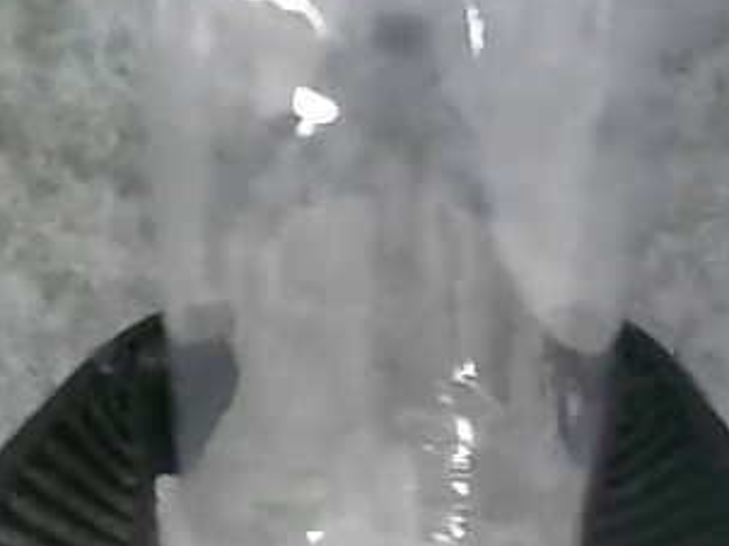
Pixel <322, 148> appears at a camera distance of 0.111 m.
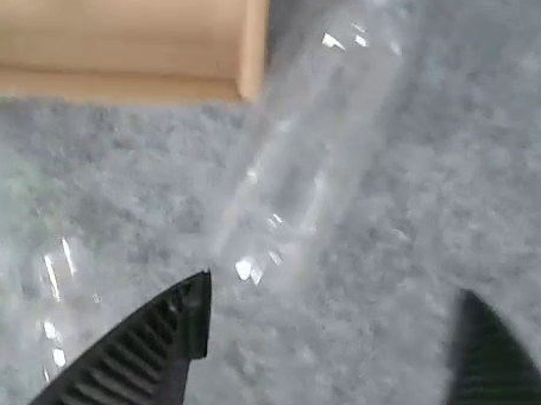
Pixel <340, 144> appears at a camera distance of 0.203 m.
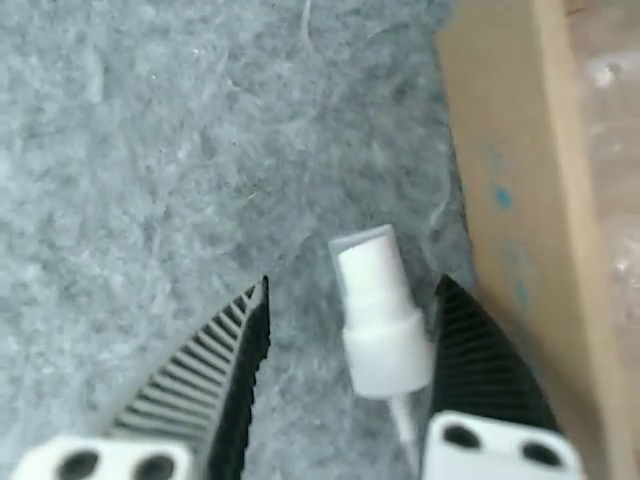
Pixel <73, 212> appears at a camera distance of 0.126 m.
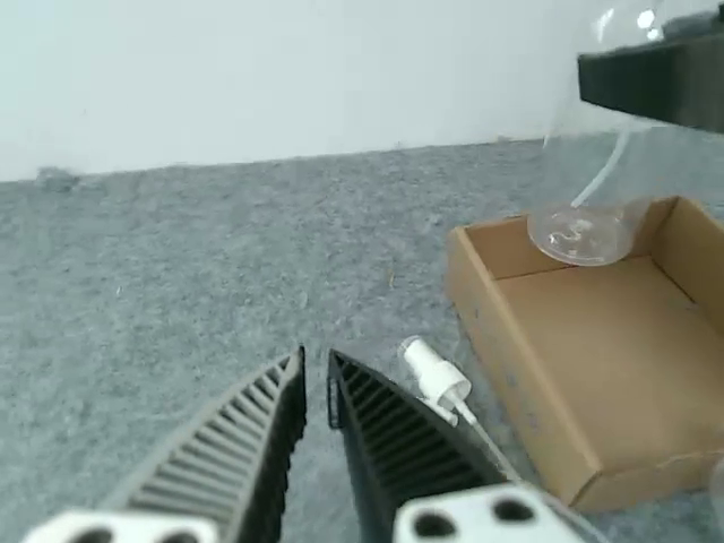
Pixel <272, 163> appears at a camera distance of 0.572 m.
